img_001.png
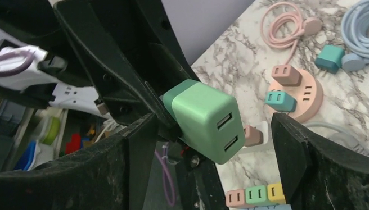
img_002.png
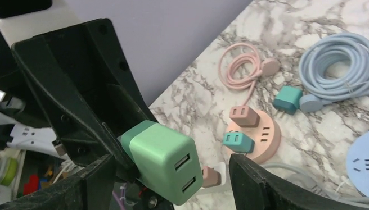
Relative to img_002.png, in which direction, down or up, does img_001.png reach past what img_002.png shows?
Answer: Down.
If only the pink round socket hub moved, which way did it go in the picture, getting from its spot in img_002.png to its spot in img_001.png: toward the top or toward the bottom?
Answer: Toward the top.
